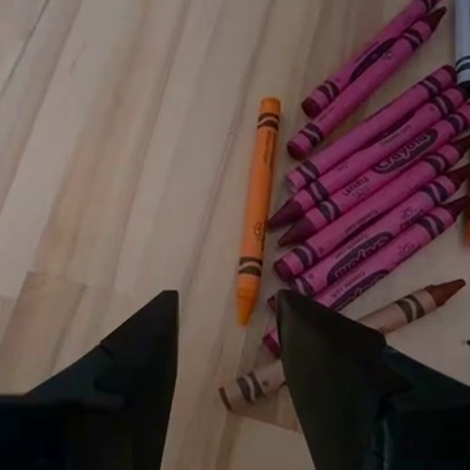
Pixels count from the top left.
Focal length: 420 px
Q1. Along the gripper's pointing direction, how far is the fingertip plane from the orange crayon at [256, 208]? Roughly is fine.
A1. ~59mm

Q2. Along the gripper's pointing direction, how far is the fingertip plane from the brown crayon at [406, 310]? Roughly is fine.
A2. ~29mm

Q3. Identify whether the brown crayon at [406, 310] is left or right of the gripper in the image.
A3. Right

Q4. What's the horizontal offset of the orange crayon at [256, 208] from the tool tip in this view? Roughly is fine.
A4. Right: 12mm

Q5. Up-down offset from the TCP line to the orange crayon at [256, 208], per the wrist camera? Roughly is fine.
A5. Up: 11mm

